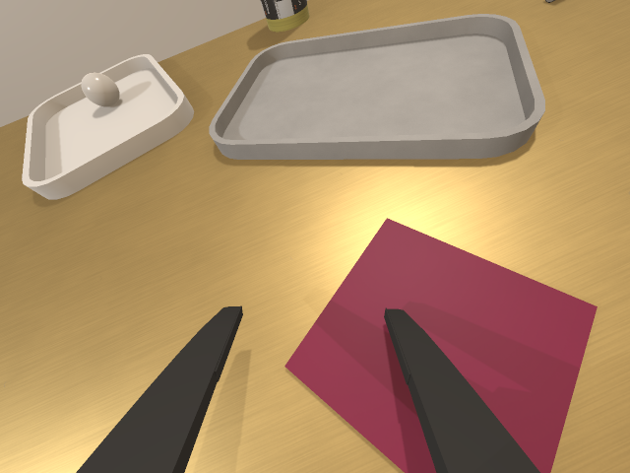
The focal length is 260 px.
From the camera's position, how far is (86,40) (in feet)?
1.719

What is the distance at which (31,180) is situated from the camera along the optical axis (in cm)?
26.5

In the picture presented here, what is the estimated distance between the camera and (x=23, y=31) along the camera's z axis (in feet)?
1.594

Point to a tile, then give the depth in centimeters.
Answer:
(471, 322), 12.9 centimeters

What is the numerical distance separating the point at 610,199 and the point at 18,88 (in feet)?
3.033

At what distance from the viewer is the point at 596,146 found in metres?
0.172

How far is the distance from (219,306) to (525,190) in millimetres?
208

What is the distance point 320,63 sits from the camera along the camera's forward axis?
0.994ft

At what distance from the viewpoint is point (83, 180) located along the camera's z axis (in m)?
0.269

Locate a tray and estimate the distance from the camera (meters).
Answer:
(387, 95), 0.244 meters

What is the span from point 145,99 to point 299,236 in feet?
1.092

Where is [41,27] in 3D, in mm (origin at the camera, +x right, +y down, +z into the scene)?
(-514, -393, 490)

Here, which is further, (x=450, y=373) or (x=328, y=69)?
(x=328, y=69)

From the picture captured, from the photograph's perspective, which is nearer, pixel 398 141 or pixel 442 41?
pixel 398 141

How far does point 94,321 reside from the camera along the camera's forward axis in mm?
181

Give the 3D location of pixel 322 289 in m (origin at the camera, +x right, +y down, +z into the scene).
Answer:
(0.004, 0.032, 0.159)

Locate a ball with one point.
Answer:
(100, 90)

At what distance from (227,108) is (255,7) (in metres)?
0.483

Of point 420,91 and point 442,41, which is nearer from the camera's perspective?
point 420,91

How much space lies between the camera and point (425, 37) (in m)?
0.282
